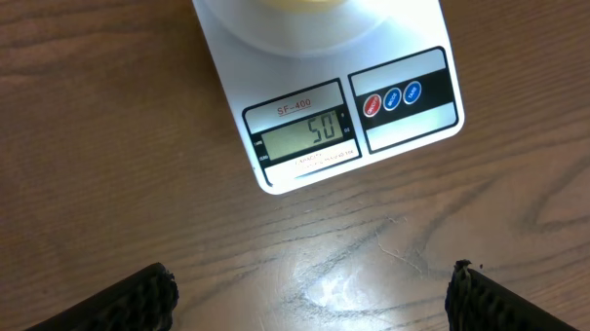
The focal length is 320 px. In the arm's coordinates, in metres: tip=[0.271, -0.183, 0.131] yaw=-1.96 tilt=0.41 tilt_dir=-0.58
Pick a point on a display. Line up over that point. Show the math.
Display: pixel (310, 131)
Where the gripper would land: (297, 210)
Offset right in the image ~ 0.008 m
Offset up in the image ~ 0.056 m
Image right, in the arm's axes = (cos(yaw), sin(yaw)) = (cos(-1.96), sin(-1.96)) = (-0.379, -0.925)
Image up, in the arm's axes = (-sin(yaw), cos(yaw)) = (0.925, -0.379)
Move = offset right * image right + offset up * image up = 0.008 * (-0.379, -0.925) + 0.056 * (0.925, -0.379) = (0.049, -0.029) m
Goal = tip + move = (0.271, -0.183) + (0.049, -0.029) = (0.320, -0.212) m
Length of the move = sqrt(0.049**2 + (-0.029)**2) = 0.057 m
Already lined up (within 0.02 m)? 0.057 >= 0.02, so no
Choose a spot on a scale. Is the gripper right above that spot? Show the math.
Scale: pixel (410, 128)
Where the gripper would land: (297, 210)
Offset right in the image ~ 0.077 m
Offset up in the image ~ 0.061 m
Image right, in the arm's axes = (cos(yaw), sin(yaw)) = (cos(-1.96), sin(-1.96)) = (-0.379, -0.925)
Image up, in the arm's axes = (-sin(yaw), cos(yaw)) = (0.925, -0.379)
Move = offset right * image right + offset up * image up = 0.077 * (-0.379, -0.925) + 0.061 * (0.925, -0.379) = (0.027, -0.094) m
Goal = tip + move = (0.271, -0.183) + (0.027, -0.094) = (0.298, -0.277) m
Length of the move = sqrt(0.027**2 + (-0.094)**2) = 0.098 m
Lined up (within 0.02 m)? 0.098 >= 0.02, so no
